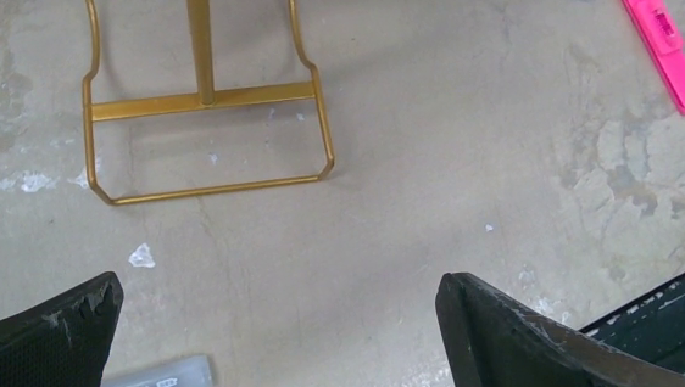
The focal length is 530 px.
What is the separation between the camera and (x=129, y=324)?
1.122ft

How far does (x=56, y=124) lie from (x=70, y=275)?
0.351 ft

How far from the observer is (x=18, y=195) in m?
0.345

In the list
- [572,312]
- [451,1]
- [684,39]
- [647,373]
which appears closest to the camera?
[647,373]

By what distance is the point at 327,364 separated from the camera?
360mm

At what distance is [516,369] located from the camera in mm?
107

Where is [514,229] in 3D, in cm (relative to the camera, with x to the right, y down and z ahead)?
(13.1, 2.7, 40.4)

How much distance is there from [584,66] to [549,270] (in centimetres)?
17.6

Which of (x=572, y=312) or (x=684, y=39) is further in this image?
(x=684, y=39)

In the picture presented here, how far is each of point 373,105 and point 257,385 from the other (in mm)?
220

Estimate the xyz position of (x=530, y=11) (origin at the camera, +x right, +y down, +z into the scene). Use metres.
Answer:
(0.158, -0.153, 0.447)

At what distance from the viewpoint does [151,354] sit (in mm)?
341

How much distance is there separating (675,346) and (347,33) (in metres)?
0.346

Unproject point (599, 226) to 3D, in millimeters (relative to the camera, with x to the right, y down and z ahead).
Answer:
(200, 26, 418)

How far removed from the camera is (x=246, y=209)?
371 mm

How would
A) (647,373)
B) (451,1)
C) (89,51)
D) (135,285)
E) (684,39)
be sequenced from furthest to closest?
(684,39), (451,1), (89,51), (135,285), (647,373)

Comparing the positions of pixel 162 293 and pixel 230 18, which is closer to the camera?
pixel 162 293

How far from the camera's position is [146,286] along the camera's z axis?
0.349 meters

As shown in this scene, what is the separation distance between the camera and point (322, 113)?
379 mm

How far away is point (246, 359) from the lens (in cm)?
35.1

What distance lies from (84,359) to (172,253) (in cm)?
24.1

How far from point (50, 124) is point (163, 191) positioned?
93 mm
